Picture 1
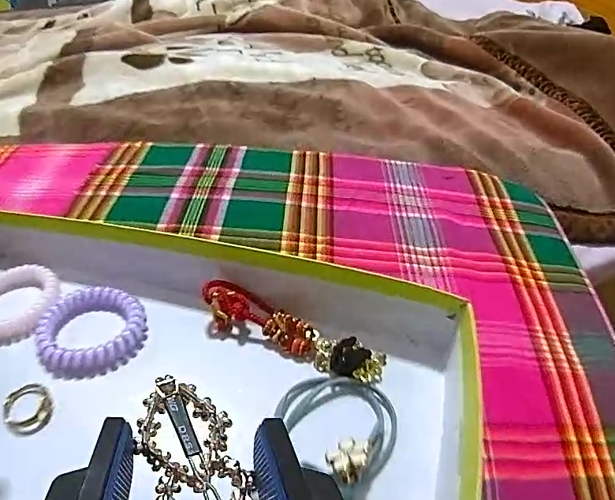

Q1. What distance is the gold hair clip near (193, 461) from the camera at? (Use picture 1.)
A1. 11.2 cm

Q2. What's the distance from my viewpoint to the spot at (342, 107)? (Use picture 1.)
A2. 62.8 cm

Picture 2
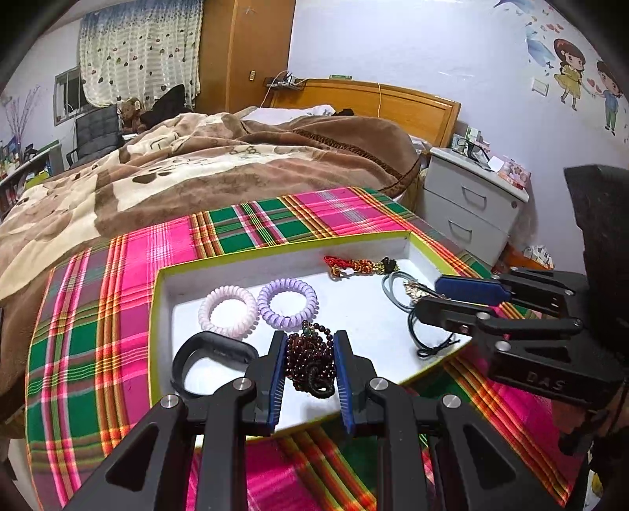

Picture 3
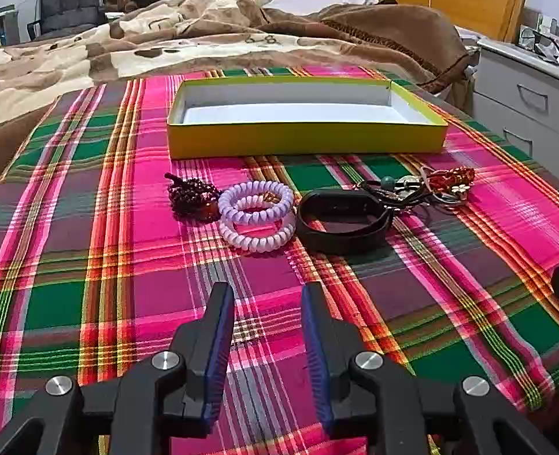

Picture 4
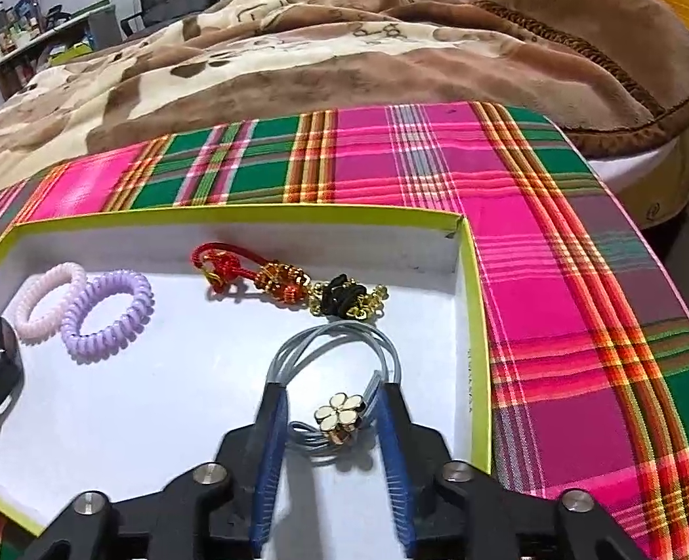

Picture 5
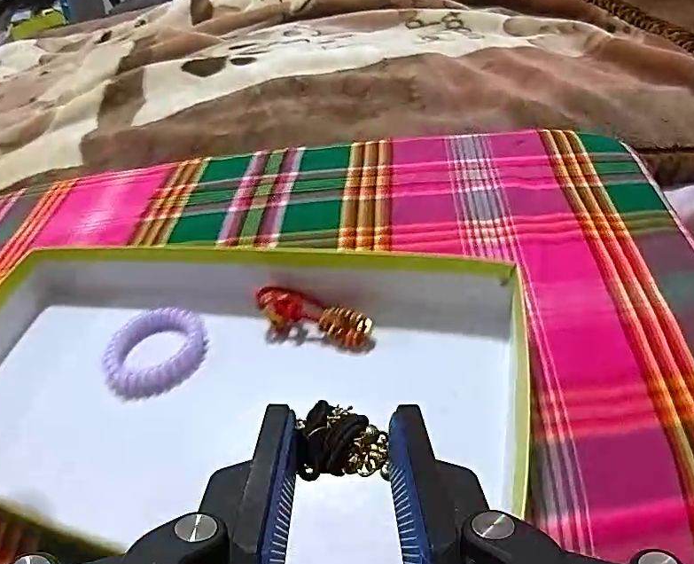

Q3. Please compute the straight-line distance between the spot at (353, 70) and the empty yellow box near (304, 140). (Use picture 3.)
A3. 36.7 cm

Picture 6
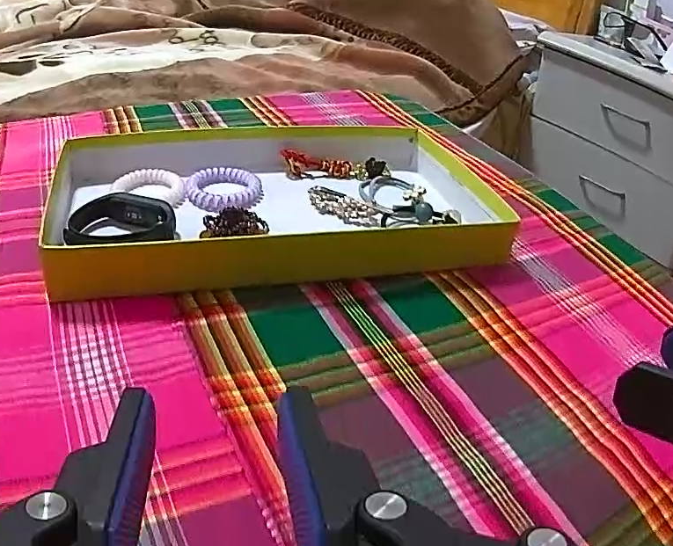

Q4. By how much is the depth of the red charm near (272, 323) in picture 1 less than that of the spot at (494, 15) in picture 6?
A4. 73.8 cm

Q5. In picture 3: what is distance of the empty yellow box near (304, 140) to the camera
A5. 31.8 cm

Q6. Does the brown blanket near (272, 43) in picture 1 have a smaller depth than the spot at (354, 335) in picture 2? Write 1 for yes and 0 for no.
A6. 0

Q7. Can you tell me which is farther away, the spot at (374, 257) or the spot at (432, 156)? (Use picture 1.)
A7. The spot at (432, 156)

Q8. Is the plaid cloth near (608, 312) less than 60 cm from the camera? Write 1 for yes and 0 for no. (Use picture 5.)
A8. 1

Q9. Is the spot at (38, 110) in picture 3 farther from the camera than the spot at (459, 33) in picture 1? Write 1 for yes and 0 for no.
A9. 0

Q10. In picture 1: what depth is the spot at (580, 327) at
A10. 25.6 cm

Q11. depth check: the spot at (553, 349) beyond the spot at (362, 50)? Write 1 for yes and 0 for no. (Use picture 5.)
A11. 0

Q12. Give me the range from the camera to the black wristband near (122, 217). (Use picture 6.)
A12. 31.5 cm

